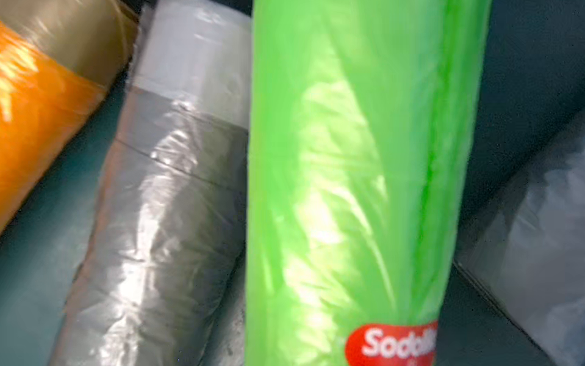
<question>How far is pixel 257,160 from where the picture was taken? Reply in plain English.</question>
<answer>The camera is 7.2 centimetres from pixel 257,160.</answer>
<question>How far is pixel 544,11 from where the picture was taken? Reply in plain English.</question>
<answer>The camera is 15.3 centimetres from pixel 544,11.</answer>
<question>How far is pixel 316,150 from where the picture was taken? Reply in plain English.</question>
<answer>The camera is 6.4 centimetres from pixel 316,150.</answer>
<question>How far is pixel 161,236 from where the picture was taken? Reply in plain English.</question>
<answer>The camera is 12.2 centimetres from pixel 161,236.</answer>
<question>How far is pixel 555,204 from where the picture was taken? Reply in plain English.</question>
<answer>The camera is 11.7 centimetres from pixel 555,204.</answer>
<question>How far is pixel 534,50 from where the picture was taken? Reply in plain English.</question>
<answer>The camera is 15.2 centimetres from pixel 534,50.</answer>
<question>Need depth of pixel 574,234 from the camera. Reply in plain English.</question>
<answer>11.3 centimetres.</answer>
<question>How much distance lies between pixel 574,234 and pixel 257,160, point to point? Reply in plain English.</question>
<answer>About 9.8 centimetres.</answer>
